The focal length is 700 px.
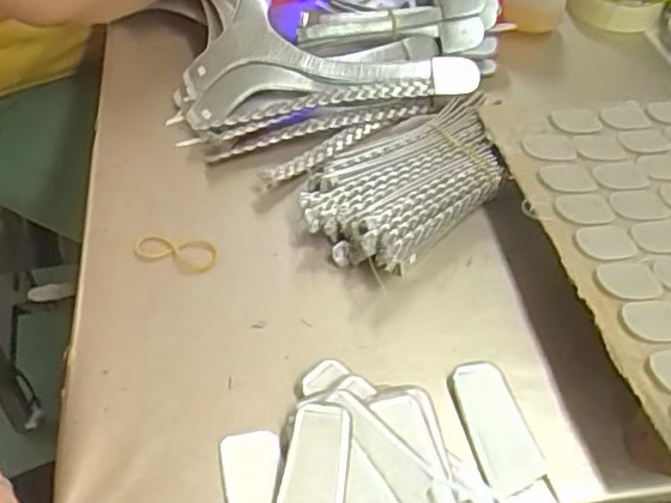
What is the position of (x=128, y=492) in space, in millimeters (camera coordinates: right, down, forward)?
(-95, 111, 323)

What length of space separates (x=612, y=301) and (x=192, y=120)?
30.3cm

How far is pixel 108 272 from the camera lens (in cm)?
40.8

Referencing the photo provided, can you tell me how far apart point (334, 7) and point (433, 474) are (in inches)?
14.99

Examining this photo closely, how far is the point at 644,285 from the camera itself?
36.8 cm

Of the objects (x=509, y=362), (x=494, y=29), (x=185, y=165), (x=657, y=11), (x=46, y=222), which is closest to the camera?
(x=509, y=362)

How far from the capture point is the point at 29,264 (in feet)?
2.953

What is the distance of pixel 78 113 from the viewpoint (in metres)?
0.684

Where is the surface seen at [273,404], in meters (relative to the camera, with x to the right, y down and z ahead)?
(-0.031, 0.078, 0.356)

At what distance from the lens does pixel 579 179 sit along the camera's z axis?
0.430m

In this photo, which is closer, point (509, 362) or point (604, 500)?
point (604, 500)

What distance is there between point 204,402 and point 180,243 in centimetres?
11.1

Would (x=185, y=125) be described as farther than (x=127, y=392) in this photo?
Yes

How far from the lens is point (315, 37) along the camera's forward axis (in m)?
0.547

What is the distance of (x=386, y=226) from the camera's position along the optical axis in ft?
1.333

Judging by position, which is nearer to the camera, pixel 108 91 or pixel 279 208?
pixel 279 208

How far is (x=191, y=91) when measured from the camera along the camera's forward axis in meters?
0.503

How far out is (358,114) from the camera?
19.48 inches

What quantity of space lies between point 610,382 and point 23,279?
1032mm

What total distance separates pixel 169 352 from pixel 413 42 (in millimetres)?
314

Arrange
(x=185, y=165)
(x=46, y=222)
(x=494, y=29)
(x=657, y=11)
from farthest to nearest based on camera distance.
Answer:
(x=46, y=222), (x=657, y=11), (x=494, y=29), (x=185, y=165)

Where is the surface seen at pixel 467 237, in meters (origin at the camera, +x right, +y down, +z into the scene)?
(0.084, -0.009, 0.441)

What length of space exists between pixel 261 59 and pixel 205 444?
11.06 inches
